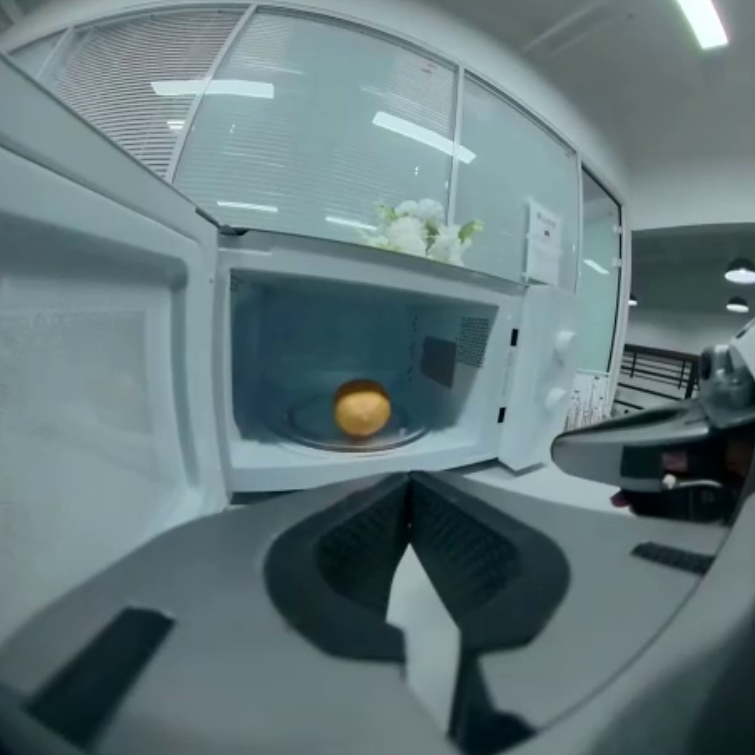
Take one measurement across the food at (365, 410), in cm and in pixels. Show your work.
Real size ≈ 6.5 cm
Opposite edges: (333, 410), (391, 410)
Apparent size = 391 - 333 = 58 px
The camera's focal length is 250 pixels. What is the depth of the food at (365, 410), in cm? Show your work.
Distance from the camera = focal length · real size / apparent size = 250 · 6.5 / 58 = 28.0 cm
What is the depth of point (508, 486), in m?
0.285
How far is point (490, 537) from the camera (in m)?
0.062
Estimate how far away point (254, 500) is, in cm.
21.1
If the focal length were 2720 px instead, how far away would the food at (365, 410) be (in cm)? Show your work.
Distance from the camera = focal length · real size / apparent size = 2720 · 6.5 / 58 = 304.8 cm
